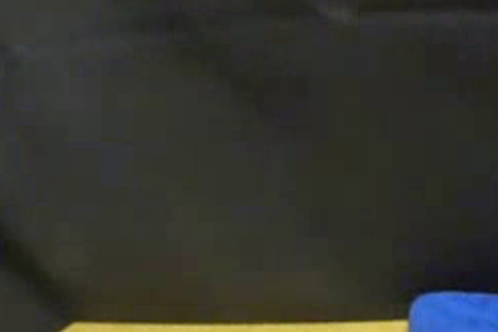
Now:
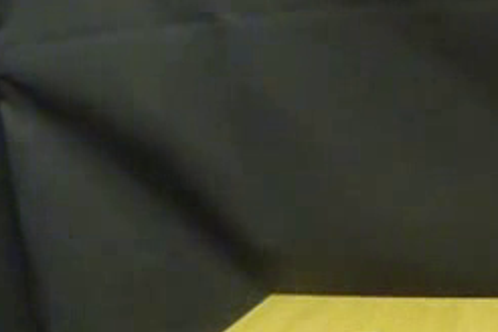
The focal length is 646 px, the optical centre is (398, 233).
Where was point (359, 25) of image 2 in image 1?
[136, 52]
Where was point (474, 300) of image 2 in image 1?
[261, 326]
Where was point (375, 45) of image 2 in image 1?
[151, 72]
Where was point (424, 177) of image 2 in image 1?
[201, 203]
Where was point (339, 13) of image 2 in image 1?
[117, 41]
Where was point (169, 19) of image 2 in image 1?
out of view
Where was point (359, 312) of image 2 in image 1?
out of view
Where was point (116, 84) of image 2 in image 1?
out of view
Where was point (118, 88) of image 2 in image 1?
out of view
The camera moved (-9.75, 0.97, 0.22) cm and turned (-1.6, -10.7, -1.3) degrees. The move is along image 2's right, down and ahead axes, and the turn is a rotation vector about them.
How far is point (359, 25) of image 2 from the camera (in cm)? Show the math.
Same point in image 1: (136, 52)
Lens distortion: too large to triangulate
Depth ≈ 57.1 cm
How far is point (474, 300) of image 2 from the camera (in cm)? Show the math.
Same point in image 1: (261, 326)
Lens distortion: too large to triangulate
Depth ≈ 65.1 cm
